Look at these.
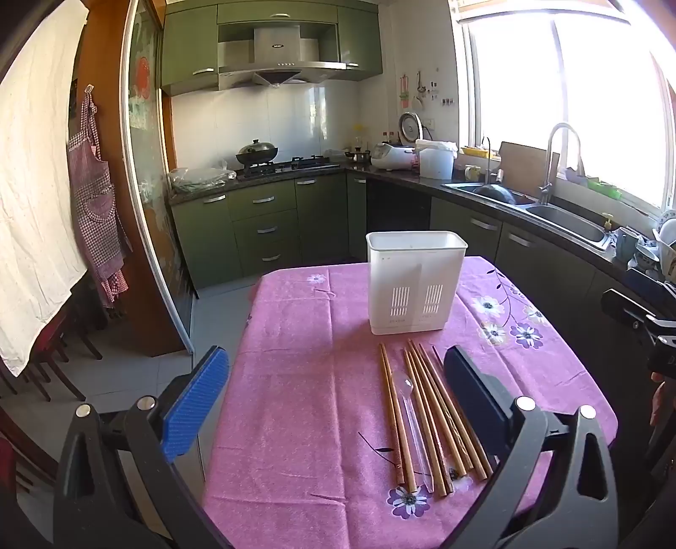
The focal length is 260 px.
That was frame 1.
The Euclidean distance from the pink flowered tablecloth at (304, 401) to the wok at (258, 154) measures 69.0 inches.
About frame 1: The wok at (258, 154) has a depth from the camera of 64.6 inches.
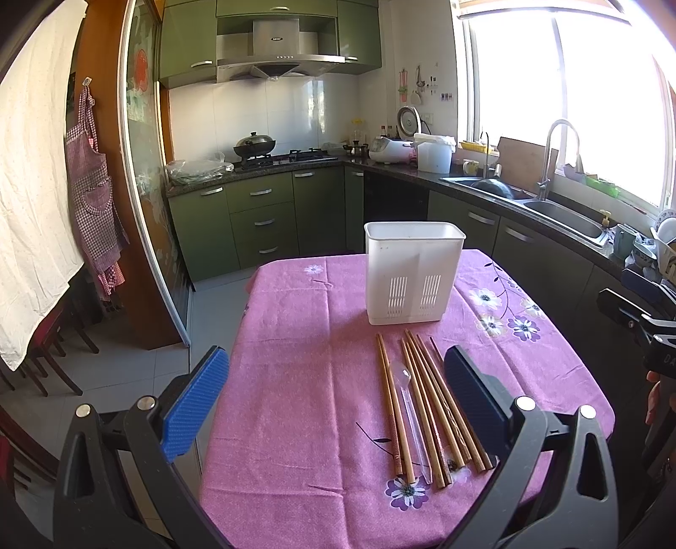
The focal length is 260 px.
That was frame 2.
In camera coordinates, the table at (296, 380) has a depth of 13.0 inches.
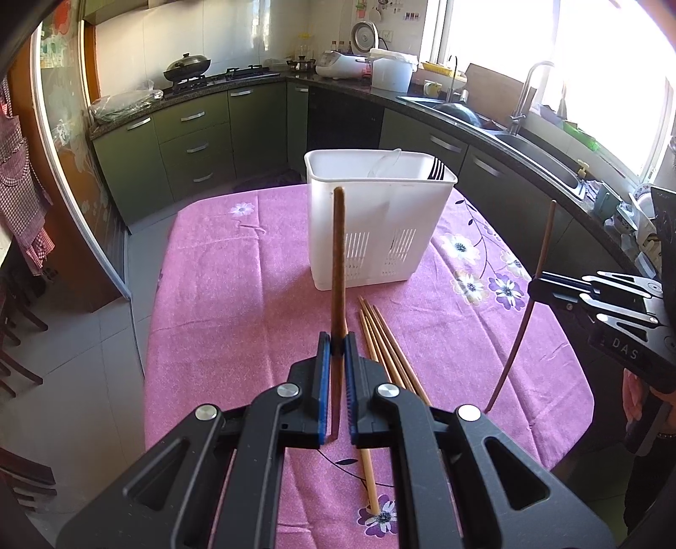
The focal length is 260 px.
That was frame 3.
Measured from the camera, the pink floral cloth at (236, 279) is 12.7 inches away.
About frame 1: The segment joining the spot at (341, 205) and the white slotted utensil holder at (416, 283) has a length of 65.5 inches.
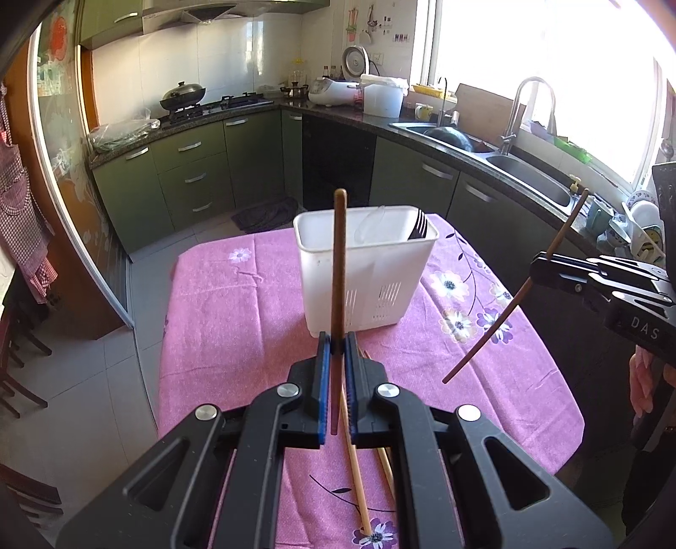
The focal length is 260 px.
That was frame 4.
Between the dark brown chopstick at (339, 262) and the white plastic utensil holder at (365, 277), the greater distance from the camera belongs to the white plastic utensil holder.
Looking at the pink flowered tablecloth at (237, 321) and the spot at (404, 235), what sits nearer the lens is the spot at (404, 235).
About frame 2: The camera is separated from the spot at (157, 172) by 49.7 inches.
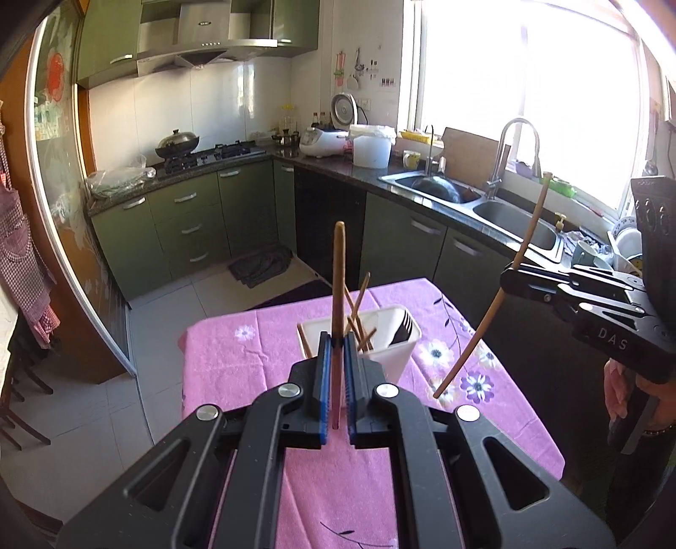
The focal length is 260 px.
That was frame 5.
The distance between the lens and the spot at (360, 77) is 54.4 inches.
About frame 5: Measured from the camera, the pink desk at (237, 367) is 16.5 inches away.
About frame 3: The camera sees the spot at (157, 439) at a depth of 7.1 inches.
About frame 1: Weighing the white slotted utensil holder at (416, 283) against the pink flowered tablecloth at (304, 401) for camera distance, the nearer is the pink flowered tablecloth.
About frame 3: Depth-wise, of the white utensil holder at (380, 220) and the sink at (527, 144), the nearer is the white utensil holder.
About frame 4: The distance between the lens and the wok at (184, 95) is 43.2 inches.
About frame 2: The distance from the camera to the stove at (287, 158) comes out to 72.4 inches.
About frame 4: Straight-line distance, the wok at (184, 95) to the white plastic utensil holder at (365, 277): 66.2 inches.
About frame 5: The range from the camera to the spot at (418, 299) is 22.9 inches.
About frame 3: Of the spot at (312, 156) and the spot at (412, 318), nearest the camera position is the spot at (312, 156).
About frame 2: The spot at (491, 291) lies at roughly 18.9 inches from the camera.
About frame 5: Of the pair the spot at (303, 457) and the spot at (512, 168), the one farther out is the spot at (512, 168).
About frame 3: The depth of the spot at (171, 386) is 8.8 inches.
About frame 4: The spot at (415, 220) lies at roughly 11.1 inches from the camera.
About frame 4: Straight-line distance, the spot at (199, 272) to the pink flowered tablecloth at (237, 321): 5.5 inches.
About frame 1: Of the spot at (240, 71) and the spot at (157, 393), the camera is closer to the spot at (157, 393).
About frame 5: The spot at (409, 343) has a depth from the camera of 11.5 inches.
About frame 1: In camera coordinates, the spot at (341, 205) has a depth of 76.0 inches.
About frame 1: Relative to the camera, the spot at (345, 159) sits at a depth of 82.0 inches.
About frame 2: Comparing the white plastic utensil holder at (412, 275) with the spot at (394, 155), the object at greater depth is the spot at (394, 155).
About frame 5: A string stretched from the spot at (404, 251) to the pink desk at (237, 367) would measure 31.6 inches.
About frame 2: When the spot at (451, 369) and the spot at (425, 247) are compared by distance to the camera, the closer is the spot at (451, 369).
